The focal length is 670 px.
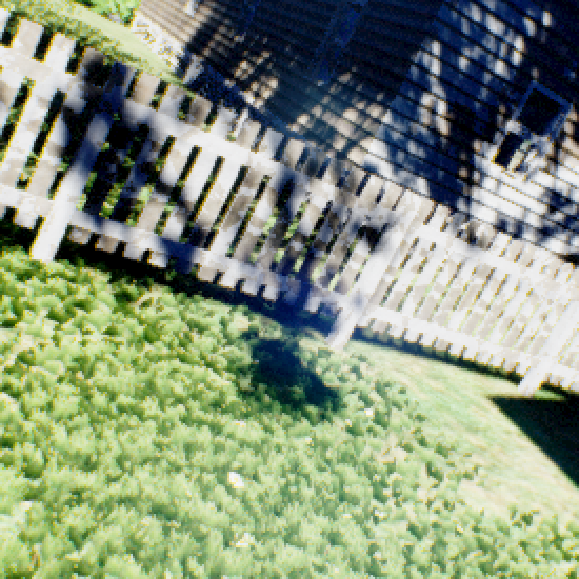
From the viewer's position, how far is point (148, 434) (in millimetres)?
3352

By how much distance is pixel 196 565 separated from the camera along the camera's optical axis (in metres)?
2.80

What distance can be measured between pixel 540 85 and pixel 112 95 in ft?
26.0

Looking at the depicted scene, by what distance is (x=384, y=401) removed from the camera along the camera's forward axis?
16.6 feet

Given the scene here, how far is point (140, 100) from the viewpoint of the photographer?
435cm

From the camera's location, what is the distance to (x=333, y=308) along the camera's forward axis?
18.6 feet

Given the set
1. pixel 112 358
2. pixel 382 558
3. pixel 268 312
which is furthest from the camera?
pixel 268 312

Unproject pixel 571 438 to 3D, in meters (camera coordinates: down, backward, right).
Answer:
(1.38, -6.35, 2.67)

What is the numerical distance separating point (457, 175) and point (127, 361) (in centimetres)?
757

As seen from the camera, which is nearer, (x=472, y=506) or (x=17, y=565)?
(x=17, y=565)

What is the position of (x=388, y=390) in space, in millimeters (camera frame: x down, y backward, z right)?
(757, -5284, 784)

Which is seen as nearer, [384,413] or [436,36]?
[384,413]

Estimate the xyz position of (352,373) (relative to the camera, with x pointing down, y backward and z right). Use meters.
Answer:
(0.64, -5.44, 0.52)

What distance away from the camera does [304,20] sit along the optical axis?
12.6m

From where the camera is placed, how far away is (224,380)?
424 cm

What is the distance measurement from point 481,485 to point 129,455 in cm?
258

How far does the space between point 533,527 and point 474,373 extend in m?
2.50

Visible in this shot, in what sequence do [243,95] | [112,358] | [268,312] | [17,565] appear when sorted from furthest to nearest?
[243,95], [268,312], [112,358], [17,565]

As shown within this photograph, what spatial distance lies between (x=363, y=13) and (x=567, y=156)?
4190 millimetres

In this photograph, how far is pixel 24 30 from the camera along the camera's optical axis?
155 inches

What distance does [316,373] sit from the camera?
4941 millimetres

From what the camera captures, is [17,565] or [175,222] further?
[175,222]

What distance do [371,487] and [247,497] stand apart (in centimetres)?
86
